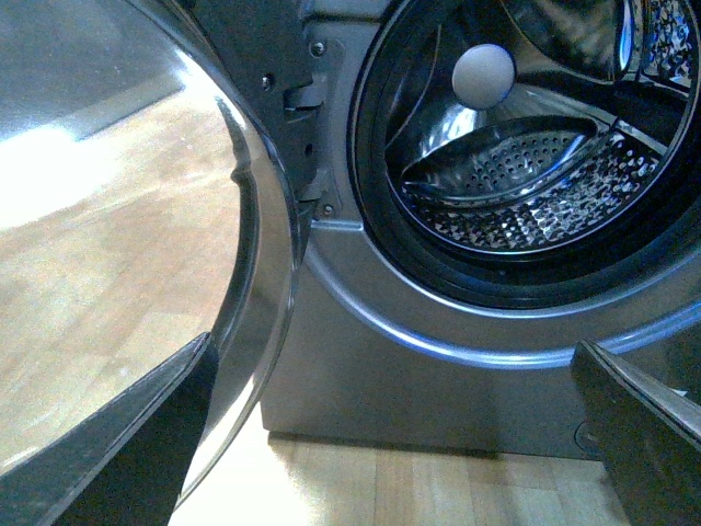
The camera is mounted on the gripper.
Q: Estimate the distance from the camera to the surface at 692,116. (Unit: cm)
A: 43.3
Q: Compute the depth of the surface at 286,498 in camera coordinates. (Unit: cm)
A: 60.5
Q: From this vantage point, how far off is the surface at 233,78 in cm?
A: 27.0
